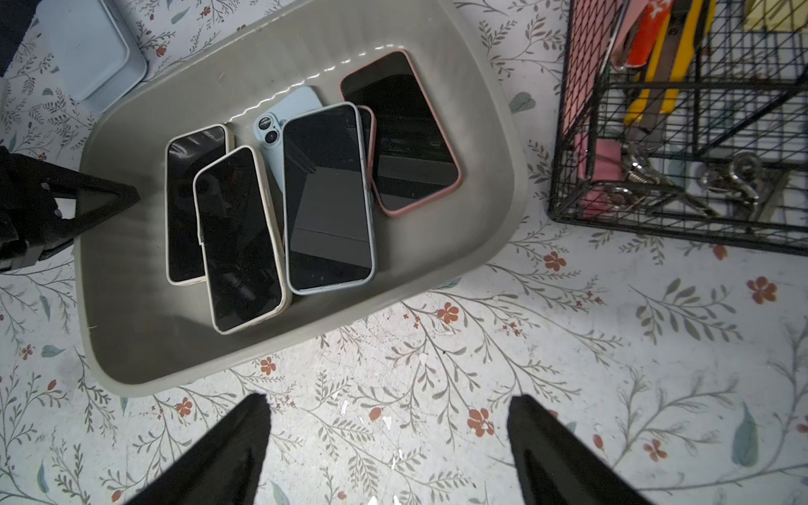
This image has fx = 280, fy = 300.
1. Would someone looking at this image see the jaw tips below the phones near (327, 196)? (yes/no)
Yes.
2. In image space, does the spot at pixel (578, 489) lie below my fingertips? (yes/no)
Yes.
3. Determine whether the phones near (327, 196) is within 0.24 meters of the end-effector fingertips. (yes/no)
Yes.
